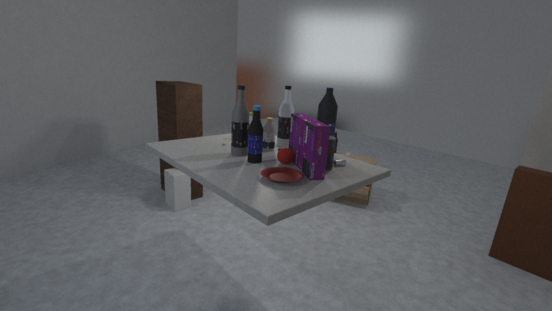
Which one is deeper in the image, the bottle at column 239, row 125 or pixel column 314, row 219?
pixel column 314, row 219
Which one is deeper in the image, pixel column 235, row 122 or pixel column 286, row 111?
pixel column 286, row 111
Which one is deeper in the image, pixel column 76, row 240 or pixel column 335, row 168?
pixel column 76, row 240
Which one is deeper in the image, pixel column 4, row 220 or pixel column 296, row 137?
pixel column 4, row 220
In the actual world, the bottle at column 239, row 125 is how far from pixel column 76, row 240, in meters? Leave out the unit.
1.54
